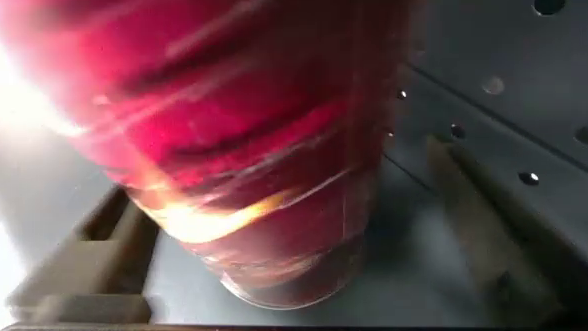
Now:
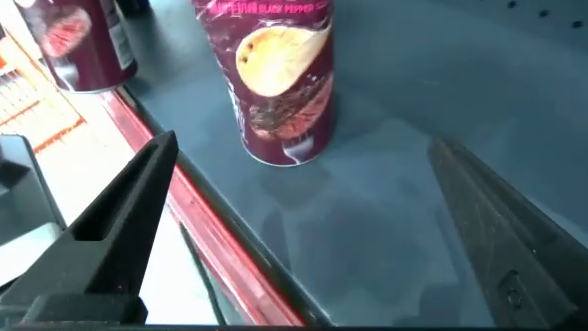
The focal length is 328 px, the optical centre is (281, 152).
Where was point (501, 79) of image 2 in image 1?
out of view
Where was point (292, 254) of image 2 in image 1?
out of view
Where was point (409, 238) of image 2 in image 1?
out of view
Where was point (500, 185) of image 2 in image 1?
on the gripper
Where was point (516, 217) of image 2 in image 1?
on the gripper
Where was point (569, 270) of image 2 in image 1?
on the gripper
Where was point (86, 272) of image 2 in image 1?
on the gripper
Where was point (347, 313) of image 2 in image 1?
out of view
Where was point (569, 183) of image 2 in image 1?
out of view
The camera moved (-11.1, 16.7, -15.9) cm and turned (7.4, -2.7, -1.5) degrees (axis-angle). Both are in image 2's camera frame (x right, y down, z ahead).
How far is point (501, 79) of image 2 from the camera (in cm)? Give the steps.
Same point in image 1: out of view, so can't triangulate
Estimated depth ≈ 26.1 cm
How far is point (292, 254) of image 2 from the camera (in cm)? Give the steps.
Same point in image 1: out of view, so can't triangulate
Estimated depth ≈ 19.9 cm
